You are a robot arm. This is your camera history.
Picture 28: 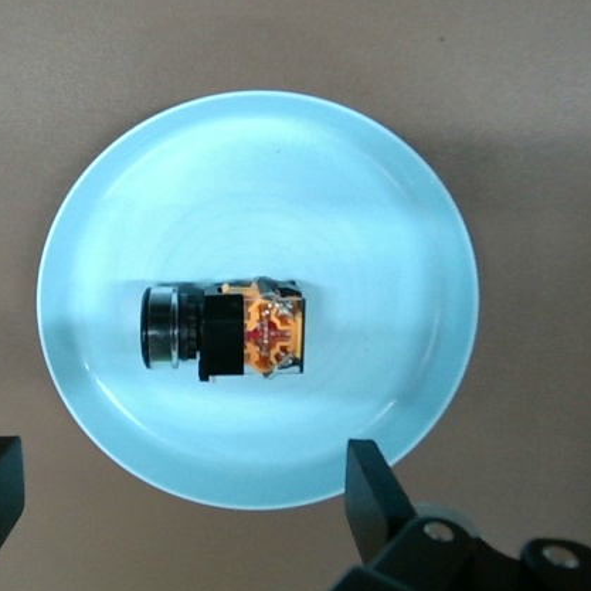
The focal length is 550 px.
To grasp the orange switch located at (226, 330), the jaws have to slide right.
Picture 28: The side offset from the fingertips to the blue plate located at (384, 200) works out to 80 mm right.
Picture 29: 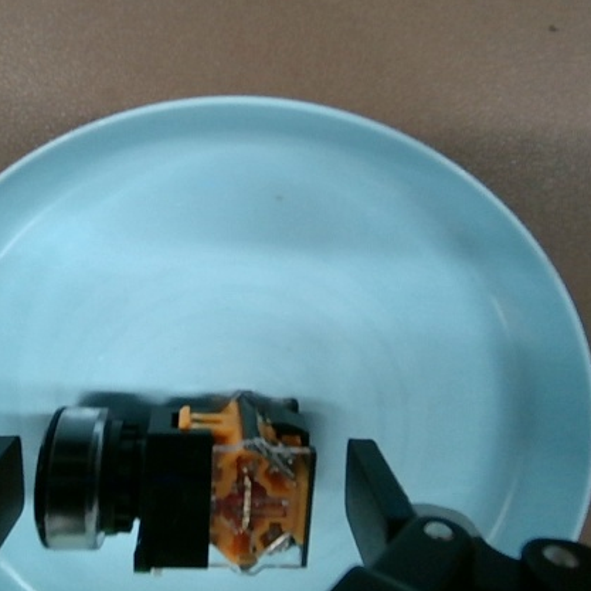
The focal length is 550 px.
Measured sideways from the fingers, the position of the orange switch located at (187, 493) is 3 mm right.
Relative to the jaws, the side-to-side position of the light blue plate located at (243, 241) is 17 mm right.
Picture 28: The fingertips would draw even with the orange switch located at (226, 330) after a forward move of 60 mm.
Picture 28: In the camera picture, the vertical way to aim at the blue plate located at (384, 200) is up.
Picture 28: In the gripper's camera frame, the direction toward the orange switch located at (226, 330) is up.
